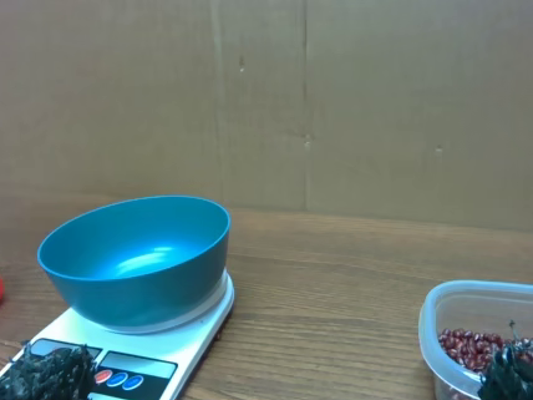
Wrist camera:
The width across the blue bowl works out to 14 cm.
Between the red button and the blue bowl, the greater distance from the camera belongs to the blue bowl.
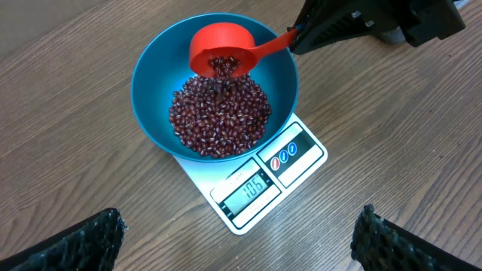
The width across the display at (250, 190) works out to 2 cm.
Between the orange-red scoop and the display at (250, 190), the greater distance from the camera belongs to the display.
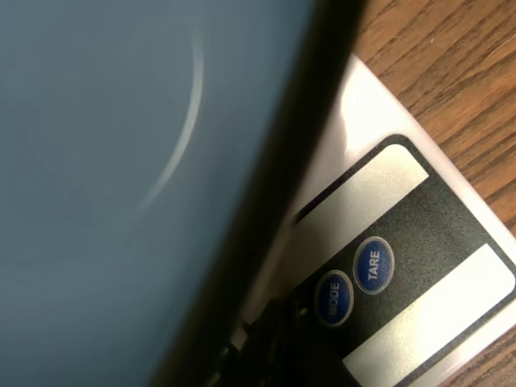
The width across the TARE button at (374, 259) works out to 1 cm.
